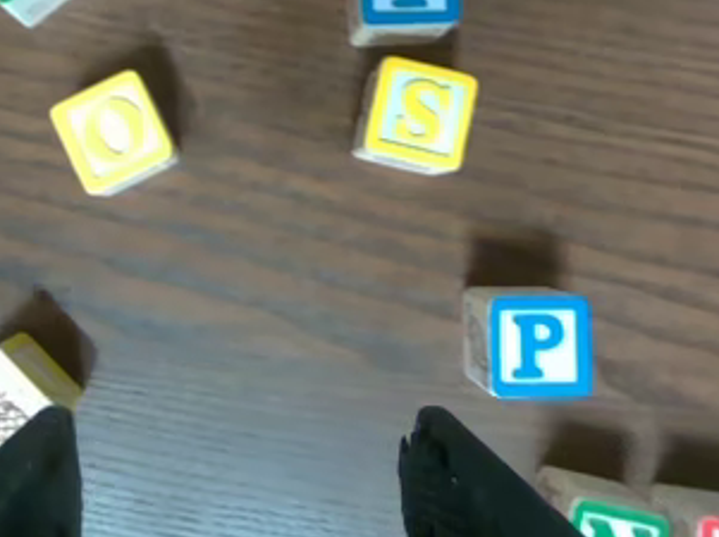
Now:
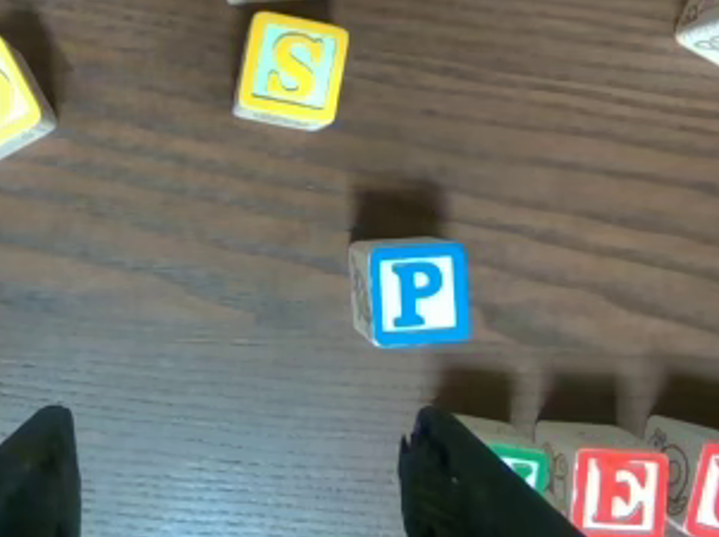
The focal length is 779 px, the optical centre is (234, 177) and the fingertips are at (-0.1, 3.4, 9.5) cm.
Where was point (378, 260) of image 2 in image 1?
[499, 309]
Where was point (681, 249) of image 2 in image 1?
out of view
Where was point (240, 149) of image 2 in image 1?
[357, 189]
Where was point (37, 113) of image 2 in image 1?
[167, 148]
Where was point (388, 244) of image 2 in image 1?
[507, 293]
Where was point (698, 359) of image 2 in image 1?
out of view
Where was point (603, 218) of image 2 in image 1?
out of view
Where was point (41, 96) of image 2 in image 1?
[169, 131]
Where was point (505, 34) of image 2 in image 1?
[631, 85]
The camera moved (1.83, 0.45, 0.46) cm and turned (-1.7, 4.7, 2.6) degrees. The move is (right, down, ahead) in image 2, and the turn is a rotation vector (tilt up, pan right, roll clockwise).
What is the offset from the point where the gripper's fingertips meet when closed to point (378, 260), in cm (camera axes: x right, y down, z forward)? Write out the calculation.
Match in image 1: (499, 309)
Lens distortion: small
With the camera's turn undone = (499, 309) rotated by (1.7, -4.7, -2.6) degrees = (434, 272)
Disparity in x = 434 − 378 = 56 px
Pixels from centre = 434 − 234 = 200 px
Depth = (focal length × move right − pixels from centre × move ahead) / disparity = (779 × 1.83 − 200 × 0.46) / 56 = (1425.57 − 92) / 56 = 1333.57 / 56 = 23.8 cm
Right of the camera = (x − centre x) × depth / focal length = (378 − 234) × 23.8 / 779 = 4.4 cm
Down from the camera = (y − centre y) × depth / focal length = (260 − 177) × 23.8 / 779 = 2.5 cm
From the fingertips = (right, down, depth) − fingertips = (4.4, 2.5, 23.8) − (-0.1, 3.4, 9.5) = (4.5, -0.9, 14.3) cm
Is that point where the fingertips would close? no
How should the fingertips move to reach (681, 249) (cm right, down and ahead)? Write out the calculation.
Match in image 1: out of view, so can't triangulate
Depth ≈ 27.3 cm
Right of the camera ≈ 15.8 cm
Down from the camera ≈ 2.6 cm
From the fingertips = (right, down, depth) − fingertips = (15.8, 2.6, 27.3) − (-0.1, 3.4, 9.5) = (15.9, -0.8, 17.8) cm
Is that point where the fingertips would close? no
